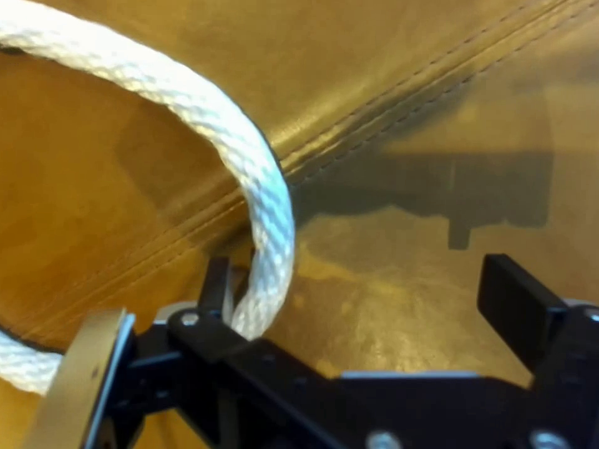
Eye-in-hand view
Looking at this photo, what's the depth of the point at (x=460, y=257)?
1) 16in
2) 7in
=> 2) 7in
Find the depth of the point at (x=90, y=287).
1) 16in
2) 2in
3) 4in
4) 8in
=> 4) 8in
How far back from the lens is the point at (x=455, y=300)?
1) 13in
2) 8in
=> 2) 8in
Estimate, in the real 3D scene, the distance from the point at (x=455, y=300) to the point at (x=70, y=272).
1) 3in
2) 6in
3) 5in
4) 2in
=> 2) 6in
Camera-to-point at (x=550, y=108) range?
1) 14in
2) 30in
3) 7in
=> 3) 7in
Tell me the distance between the point at (x=90, y=287) and the point at (x=460, y=257).
1) 6in
2) 3in
=> 1) 6in
camera to the point at (x=331, y=257) distance pls
1) 31in
2) 8in
3) 12in
4) 19in
=> 2) 8in
